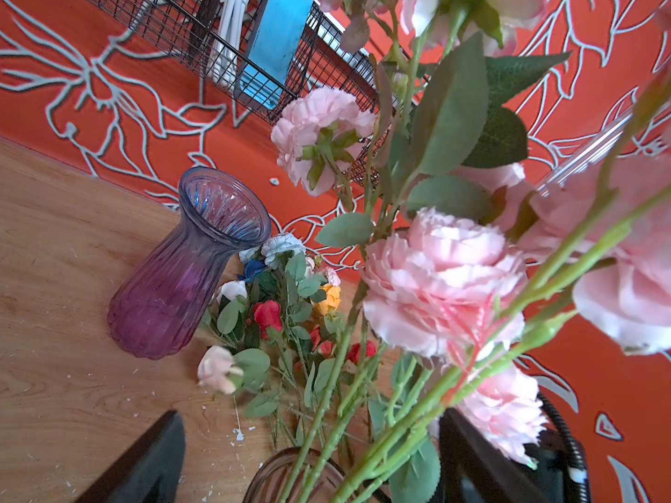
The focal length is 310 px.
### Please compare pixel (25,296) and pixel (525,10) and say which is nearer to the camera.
Pixel (525,10).

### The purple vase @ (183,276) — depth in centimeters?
31.7 cm.

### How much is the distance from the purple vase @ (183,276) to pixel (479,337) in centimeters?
29.2 cm.

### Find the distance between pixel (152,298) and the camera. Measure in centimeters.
32.7 cm.

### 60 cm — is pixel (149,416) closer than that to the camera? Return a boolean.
True

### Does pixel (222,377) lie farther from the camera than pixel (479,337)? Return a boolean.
True

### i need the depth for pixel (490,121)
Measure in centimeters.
15.2 cm.

